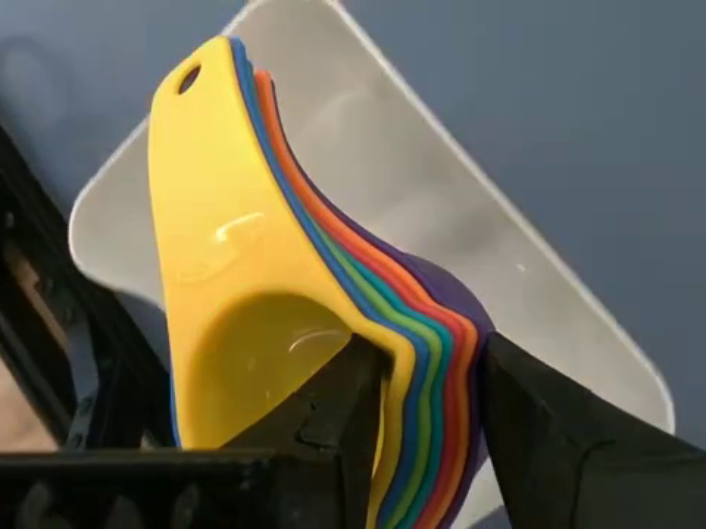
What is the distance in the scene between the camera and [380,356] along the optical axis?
0.09m

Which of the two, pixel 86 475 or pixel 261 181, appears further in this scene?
pixel 261 181

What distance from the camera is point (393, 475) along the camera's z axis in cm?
10.2

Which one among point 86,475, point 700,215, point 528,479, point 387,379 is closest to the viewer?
point 86,475

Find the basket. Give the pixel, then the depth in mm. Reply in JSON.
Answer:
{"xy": [558, 315], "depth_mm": 226}

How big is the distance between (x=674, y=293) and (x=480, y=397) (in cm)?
17.1

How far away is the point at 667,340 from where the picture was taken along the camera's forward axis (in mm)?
214

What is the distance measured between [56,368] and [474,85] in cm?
29.1

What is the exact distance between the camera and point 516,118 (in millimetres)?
225

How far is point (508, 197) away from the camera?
0.755 ft

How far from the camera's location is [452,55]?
231mm

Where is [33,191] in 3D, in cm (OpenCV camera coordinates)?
(-19.5, -4.4, 30.3)

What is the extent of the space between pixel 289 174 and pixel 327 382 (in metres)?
0.07

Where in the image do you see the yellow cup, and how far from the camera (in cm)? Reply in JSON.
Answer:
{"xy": [227, 296], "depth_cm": 13.2}

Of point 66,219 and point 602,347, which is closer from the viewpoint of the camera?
point 602,347

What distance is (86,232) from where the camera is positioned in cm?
22.9

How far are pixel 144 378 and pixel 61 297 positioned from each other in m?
0.07

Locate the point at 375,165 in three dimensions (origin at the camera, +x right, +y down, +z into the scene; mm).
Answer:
(12, -51, 245)

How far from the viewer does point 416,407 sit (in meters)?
0.10
